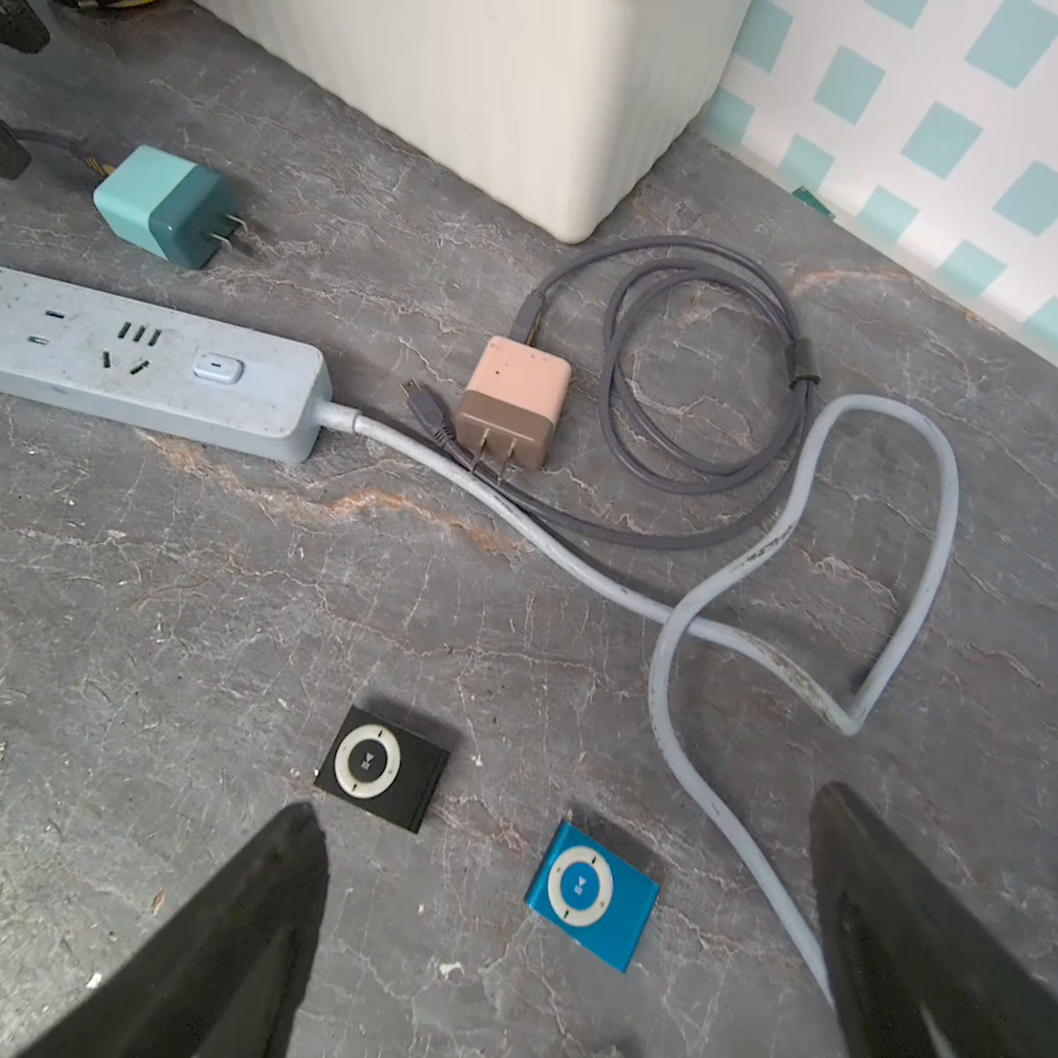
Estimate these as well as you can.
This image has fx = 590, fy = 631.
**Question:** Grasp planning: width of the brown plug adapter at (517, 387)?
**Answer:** 0.041 metres

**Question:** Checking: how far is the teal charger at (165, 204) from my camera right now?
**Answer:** 0.271 metres

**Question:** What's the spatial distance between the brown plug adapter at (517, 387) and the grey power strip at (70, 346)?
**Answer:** 0.182 metres

